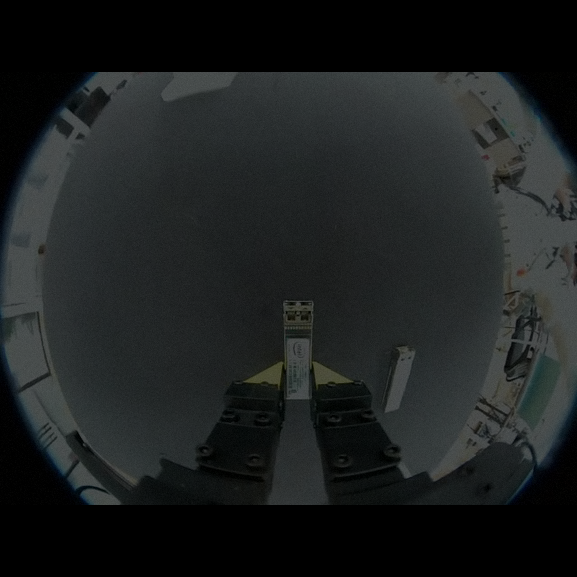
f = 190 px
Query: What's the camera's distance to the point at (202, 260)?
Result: 0.104 meters
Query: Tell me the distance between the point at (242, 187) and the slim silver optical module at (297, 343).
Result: 0.101 meters
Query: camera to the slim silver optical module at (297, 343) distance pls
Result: 0.098 meters
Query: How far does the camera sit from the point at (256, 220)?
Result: 0.107 meters
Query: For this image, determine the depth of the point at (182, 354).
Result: 0.106 meters
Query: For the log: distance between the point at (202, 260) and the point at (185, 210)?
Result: 0.038 meters
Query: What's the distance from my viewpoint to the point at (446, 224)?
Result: 0.124 meters
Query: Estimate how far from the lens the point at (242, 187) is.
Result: 0.104 meters
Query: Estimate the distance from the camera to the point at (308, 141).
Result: 0.106 meters
